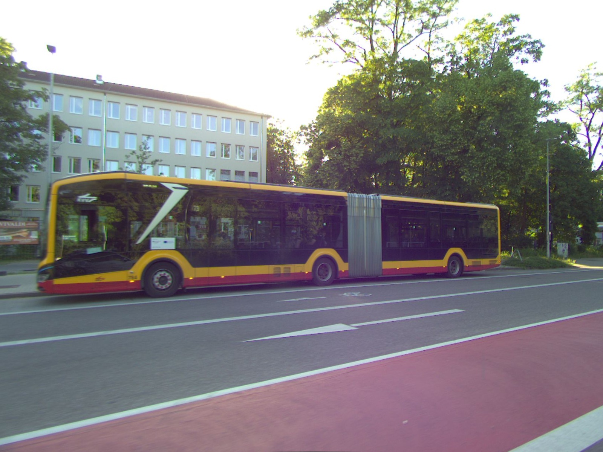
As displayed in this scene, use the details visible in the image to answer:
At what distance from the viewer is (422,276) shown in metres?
14.9

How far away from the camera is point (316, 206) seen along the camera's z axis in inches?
498

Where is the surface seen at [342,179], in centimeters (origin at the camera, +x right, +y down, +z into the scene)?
(295, -317, 2617)

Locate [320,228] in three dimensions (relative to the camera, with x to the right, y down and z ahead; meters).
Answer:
(0.70, 0.10, 13.30)

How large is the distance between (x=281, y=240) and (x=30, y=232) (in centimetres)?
1015

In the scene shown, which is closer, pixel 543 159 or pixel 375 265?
pixel 375 265

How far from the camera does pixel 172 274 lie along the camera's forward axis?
10.3 metres

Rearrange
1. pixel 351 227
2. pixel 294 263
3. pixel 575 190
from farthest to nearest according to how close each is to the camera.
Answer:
pixel 575 190, pixel 351 227, pixel 294 263

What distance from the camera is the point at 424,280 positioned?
43.2 ft

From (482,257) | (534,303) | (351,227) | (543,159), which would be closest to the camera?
(534,303)

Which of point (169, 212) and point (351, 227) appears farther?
point (351, 227)

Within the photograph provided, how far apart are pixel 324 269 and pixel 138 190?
20.9ft

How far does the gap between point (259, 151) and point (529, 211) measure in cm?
3252

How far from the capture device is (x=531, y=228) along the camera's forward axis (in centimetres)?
4569

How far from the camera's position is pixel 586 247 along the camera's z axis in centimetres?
3764

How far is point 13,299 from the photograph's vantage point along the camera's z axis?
31.3 ft

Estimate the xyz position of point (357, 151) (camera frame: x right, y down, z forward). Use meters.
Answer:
(3.46, -4.41, 22.77)

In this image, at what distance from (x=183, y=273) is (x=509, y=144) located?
19405mm

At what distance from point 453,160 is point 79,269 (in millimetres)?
22191

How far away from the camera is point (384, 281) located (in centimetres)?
1284

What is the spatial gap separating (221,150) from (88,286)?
4004 cm

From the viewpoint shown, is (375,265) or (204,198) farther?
(375,265)

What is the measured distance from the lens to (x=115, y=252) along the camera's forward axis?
31.6ft
